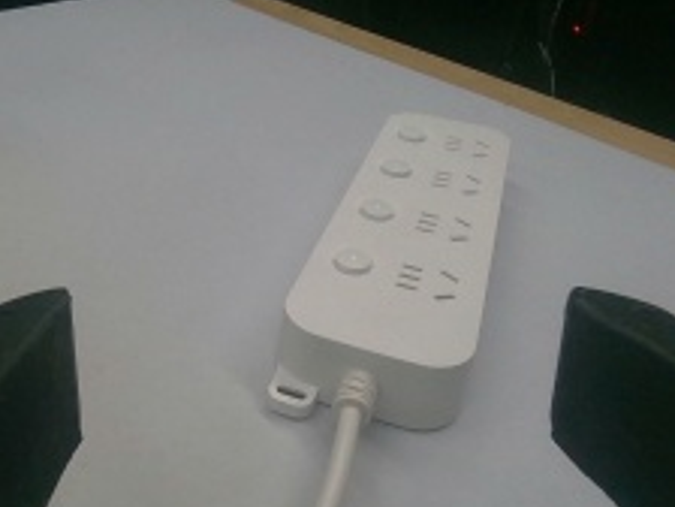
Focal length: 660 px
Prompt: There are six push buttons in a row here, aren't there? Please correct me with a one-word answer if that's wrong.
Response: Four

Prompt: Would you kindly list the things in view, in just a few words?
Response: Power strip, cable, tabletop, two dark gripper fingers

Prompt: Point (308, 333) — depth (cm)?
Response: 21.8

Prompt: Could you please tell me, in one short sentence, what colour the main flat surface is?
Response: The surface is a pale bluish grey.

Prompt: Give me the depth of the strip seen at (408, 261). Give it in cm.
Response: 26.0

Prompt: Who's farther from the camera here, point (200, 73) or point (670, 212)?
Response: point (200, 73)

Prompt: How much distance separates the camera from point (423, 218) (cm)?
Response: 28.8

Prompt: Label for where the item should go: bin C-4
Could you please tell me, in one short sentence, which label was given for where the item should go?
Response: The label given is bin C-4.

